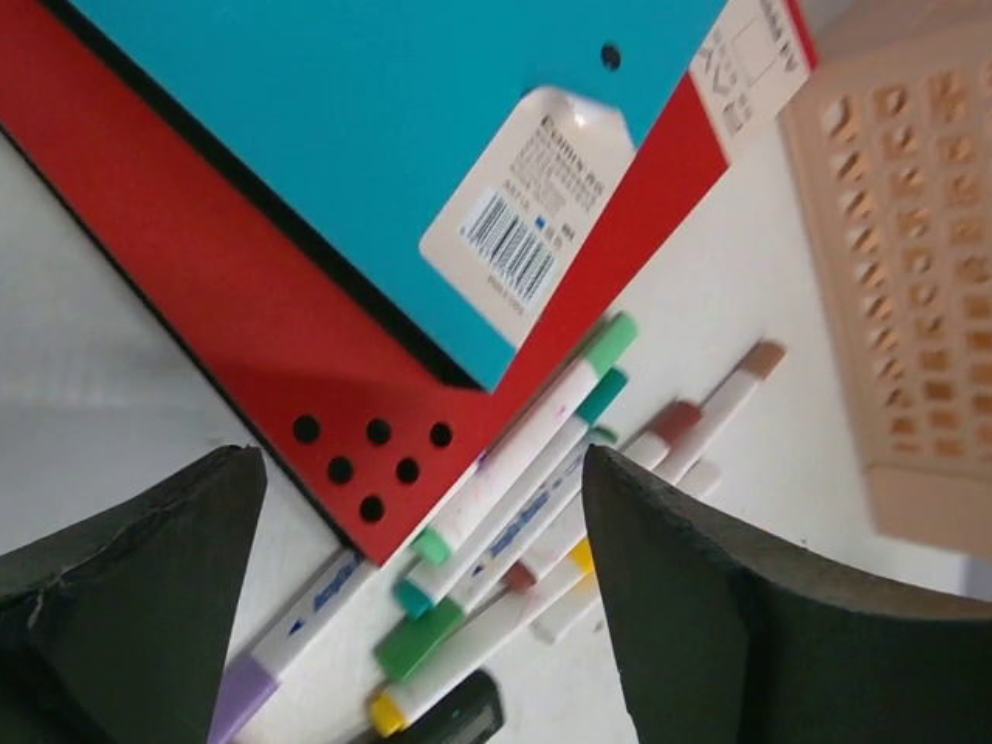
- If you trim the photo inward from its right edge, which gets cut off first, the blue cap at (614, 380) or the red binder?
- the blue cap
- Horizontally speaking, is the red binder between the blue cap at (614, 380) and the left edge of the image?
- yes
